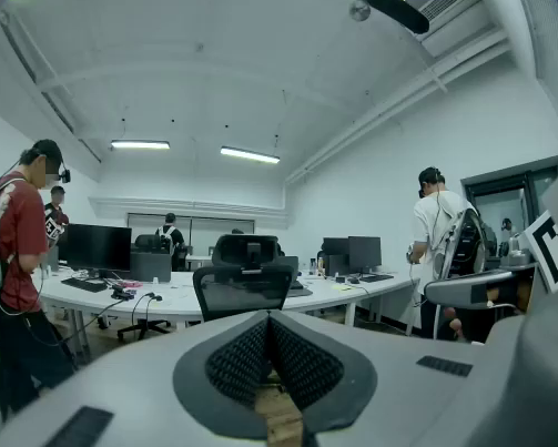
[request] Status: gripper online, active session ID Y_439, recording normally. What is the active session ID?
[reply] Y_439
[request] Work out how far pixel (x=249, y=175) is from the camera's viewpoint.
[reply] 4.29m.
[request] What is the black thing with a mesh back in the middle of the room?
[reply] It is an office chair.
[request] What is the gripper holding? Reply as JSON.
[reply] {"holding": null}
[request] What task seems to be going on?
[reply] People wearing head-mounted gear are standing at desks in an office, but the exact task isn't clear.
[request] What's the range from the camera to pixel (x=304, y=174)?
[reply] 4.18m.
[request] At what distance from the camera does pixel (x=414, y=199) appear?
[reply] 1.83m.
